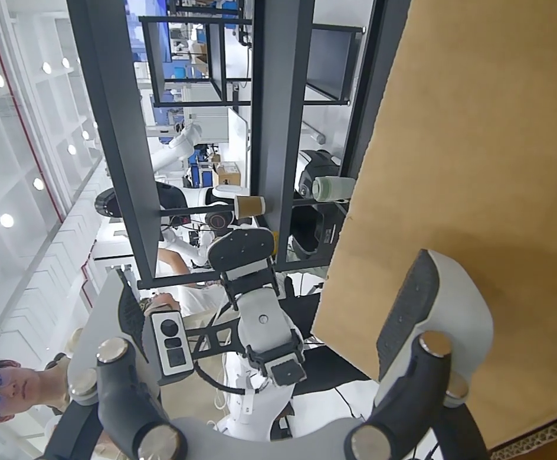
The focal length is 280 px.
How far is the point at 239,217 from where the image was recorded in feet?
2.84

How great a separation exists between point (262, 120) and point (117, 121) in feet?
1.31

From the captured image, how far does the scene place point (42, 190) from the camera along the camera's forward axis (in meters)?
4.47

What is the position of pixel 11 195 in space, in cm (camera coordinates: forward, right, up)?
(393.5, -379.2, 47.6)

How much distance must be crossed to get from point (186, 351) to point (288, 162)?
440mm

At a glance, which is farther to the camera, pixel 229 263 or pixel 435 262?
pixel 229 263

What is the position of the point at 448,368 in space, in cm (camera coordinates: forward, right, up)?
(6.6, 4.1, -3.4)

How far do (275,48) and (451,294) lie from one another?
27.83 inches

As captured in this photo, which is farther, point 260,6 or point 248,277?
point 260,6

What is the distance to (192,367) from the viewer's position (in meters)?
0.26

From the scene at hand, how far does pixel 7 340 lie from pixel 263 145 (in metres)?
4.09

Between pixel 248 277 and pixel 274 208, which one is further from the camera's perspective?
pixel 274 208

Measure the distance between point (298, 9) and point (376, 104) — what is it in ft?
1.60

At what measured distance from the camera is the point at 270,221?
787mm

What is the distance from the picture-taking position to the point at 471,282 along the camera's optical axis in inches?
3.18

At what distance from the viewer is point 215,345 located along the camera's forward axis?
0.31 m

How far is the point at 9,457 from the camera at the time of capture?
3115 millimetres

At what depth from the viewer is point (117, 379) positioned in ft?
0.23

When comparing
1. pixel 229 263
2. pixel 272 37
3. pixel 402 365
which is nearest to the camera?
pixel 402 365

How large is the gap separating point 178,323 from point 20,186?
5.37 metres

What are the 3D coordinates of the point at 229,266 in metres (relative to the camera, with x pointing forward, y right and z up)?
(0.252, -0.045, -0.036)

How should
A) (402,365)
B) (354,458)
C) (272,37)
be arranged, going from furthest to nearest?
(272,37) → (402,365) → (354,458)

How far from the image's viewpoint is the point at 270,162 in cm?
74.2
